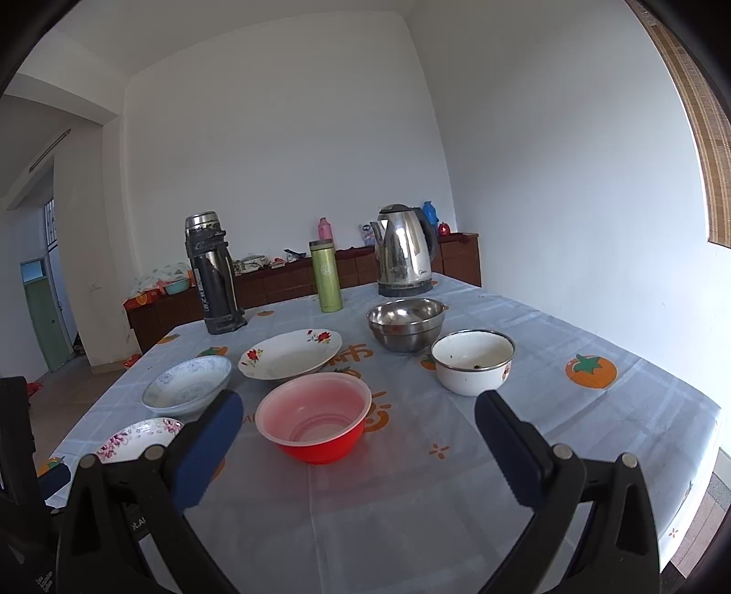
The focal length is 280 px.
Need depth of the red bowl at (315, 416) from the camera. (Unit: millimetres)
It's 304 mm away.

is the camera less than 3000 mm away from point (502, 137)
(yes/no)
Yes.

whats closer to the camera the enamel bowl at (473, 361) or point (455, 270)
The enamel bowl at (473, 361) sits closer.

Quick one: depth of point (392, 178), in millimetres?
Depth: 2623 mm.

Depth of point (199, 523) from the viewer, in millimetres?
About 168 mm from the camera.

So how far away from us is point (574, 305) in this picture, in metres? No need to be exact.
That's 1.43 m.

